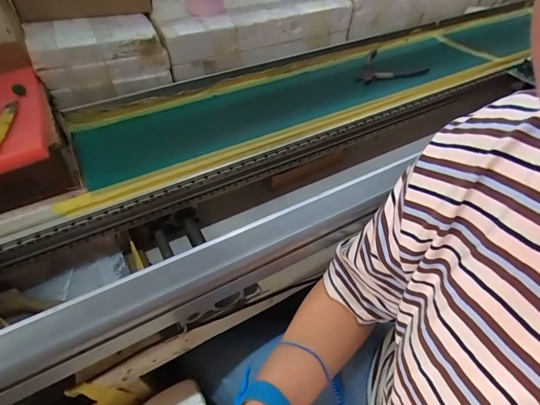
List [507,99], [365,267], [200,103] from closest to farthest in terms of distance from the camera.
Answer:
[507,99] → [365,267] → [200,103]

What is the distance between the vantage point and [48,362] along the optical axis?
293 millimetres

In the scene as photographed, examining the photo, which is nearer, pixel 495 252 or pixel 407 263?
pixel 495 252

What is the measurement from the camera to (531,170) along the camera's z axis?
0.20 meters

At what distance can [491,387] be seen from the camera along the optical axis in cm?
19.3

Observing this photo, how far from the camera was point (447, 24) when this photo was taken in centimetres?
78.2

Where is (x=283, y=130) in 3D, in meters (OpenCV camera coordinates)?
(0.020, -0.110, 0.497)

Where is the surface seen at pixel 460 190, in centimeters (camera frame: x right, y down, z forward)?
(13.1, -0.8, 22.3)

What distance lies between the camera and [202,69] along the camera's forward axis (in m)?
0.69

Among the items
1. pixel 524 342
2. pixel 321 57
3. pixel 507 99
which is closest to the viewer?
pixel 524 342

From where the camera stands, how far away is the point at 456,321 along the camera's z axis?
0.721 feet

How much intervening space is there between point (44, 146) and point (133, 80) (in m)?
0.26

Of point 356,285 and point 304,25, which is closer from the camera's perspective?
point 356,285

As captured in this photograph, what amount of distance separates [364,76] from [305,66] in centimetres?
11.7

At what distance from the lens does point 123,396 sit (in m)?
0.44

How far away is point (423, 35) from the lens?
75.3cm

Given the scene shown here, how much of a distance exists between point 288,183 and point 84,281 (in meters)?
0.34

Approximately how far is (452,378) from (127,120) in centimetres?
51.9

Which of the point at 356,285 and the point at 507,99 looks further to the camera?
the point at 356,285

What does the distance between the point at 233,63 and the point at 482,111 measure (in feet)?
1.95

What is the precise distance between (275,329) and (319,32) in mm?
662

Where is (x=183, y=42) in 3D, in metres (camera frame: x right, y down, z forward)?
(-0.170, -0.313, 0.643)

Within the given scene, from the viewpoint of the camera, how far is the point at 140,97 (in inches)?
20.80
